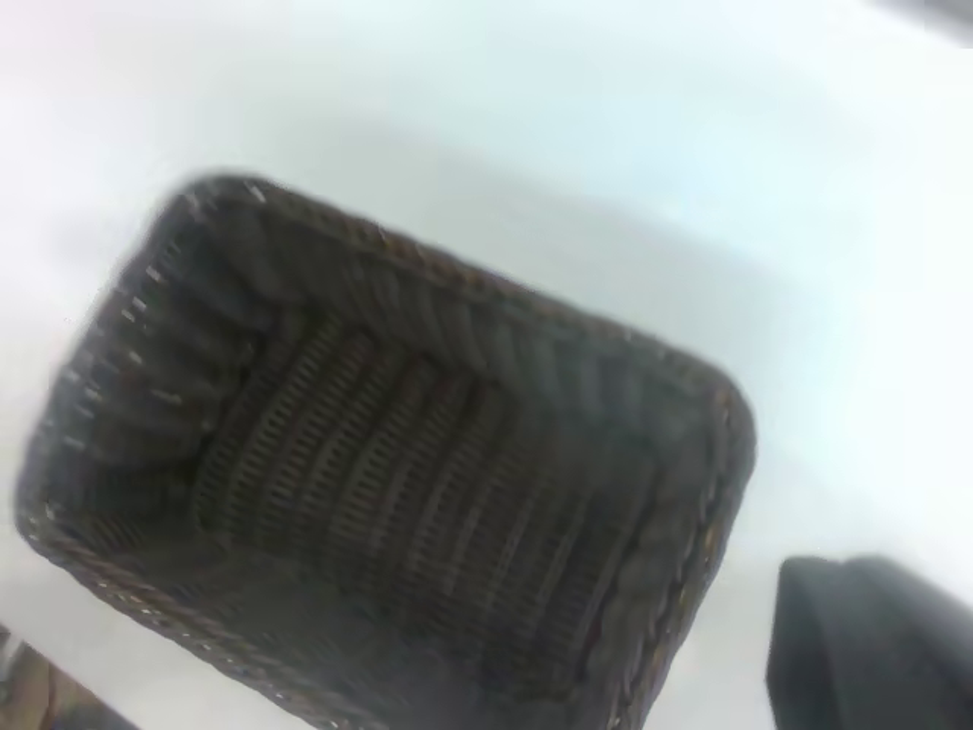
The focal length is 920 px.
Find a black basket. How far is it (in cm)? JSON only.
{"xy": [394, 488], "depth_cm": 50.9}
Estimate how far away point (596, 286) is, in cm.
52.8
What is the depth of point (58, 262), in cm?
57.5
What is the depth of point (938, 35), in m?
0.531
